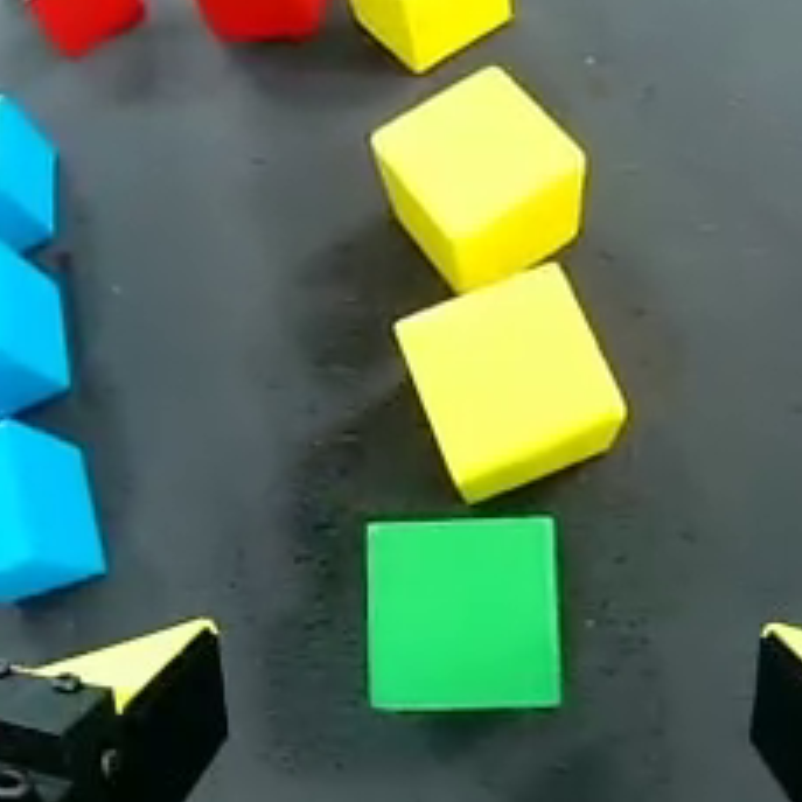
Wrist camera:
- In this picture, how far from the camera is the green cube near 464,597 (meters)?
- Depth: 0.111 m.
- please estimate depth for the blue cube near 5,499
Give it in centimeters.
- Approximately 11.9 cm.
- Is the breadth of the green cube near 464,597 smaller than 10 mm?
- nope
